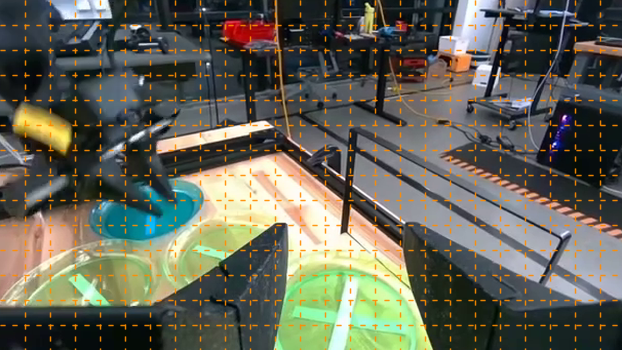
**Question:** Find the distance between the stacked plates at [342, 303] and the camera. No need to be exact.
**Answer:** about 1 foot

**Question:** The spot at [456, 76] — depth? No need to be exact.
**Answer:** about 16 feet

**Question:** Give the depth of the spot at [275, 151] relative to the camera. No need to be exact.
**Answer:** about 2 feet

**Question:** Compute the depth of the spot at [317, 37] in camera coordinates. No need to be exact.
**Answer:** about 7 feet

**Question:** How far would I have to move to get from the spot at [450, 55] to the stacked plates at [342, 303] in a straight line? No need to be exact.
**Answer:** about 18 feet

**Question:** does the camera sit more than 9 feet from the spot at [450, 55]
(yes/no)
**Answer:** yes

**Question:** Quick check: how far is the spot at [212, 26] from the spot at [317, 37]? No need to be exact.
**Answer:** about 5 feet

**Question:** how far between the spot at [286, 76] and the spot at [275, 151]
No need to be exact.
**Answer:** about 10 feet

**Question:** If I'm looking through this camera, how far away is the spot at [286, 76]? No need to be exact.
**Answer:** about 12 feet

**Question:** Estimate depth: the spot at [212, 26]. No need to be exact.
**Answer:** about 11 feet

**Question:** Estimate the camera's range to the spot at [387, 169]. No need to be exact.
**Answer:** about 8 feet

